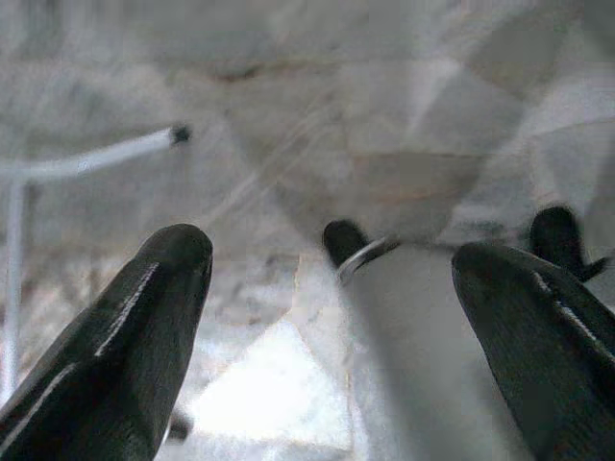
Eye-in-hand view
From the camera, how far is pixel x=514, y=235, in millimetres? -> 619 millimetres
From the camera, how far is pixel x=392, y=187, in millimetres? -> 642 millimetres
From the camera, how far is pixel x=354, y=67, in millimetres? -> 642 millimetres
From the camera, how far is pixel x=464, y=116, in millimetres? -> 621 millimetres
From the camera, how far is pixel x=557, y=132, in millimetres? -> 602 millimetres
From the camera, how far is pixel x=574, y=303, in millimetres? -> 67 millimetres
